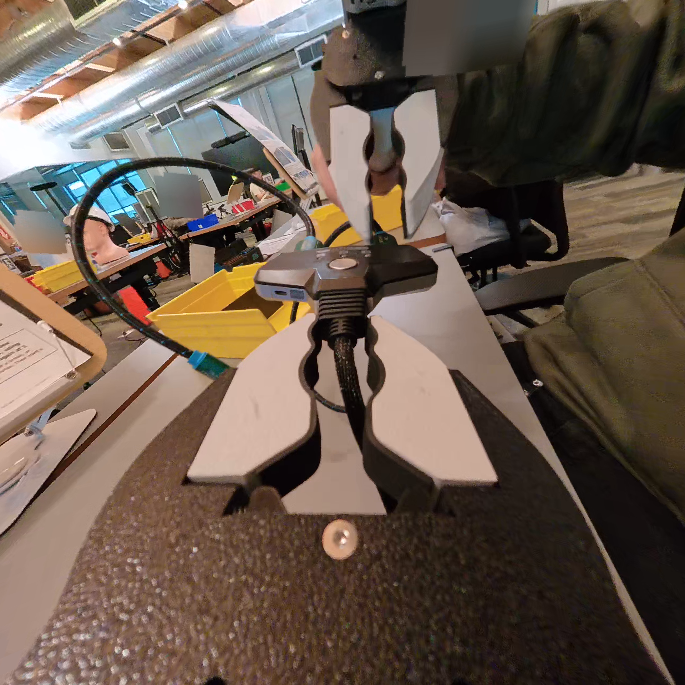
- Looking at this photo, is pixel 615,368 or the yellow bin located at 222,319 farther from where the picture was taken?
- the yellow bin located at 222,319
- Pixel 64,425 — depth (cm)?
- Estimated at 48.5 cm.
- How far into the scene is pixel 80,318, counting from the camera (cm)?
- Estimated at 432.5 cm.
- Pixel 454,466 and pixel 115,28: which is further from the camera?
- That's pixel 115,28.
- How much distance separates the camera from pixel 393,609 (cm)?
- Close to 4.2 cm.
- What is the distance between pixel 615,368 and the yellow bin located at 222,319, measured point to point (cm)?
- Somewhere around 46.1 cm.
